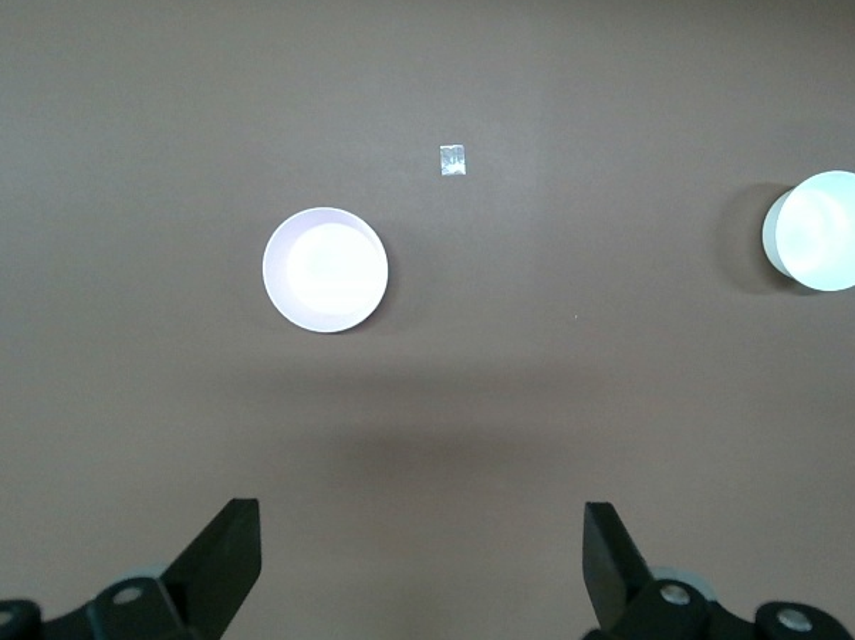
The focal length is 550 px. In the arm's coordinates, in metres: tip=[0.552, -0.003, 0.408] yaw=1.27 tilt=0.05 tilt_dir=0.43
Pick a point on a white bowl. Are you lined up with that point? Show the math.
White bowl: at (323, 263)
Going straight down, the gripper lands at: (437, 315)
Offset right in the image ≈ -0.116 m
Offset up in the image ≈ 0.057 m
Image right, in the arm's axes = (cos(yaw), sin(yaw)) = (cos(1.27), sin(1.27)) = (0.296, 0.955)
Image up, in the arm's axes = (-sin(yaw), cos(yaw)) = (-0.955, 0.296)
Move = offset right * image right + offset up * image up = -0.116 * (0.296, 0.955) + 0.057 * (-0.955, 0.296) = (-0.089, -0.094) m
New position = tip + move = (0.552, -0.003) + (-0.089, -0.094) = (0.463, -0.097) m
Length of the move = sqrt((-0.089)^2 + (-0.094)^2) = 0.129 m
Lined up (within 0.02 m)? 0.129 >= 0.02, so no
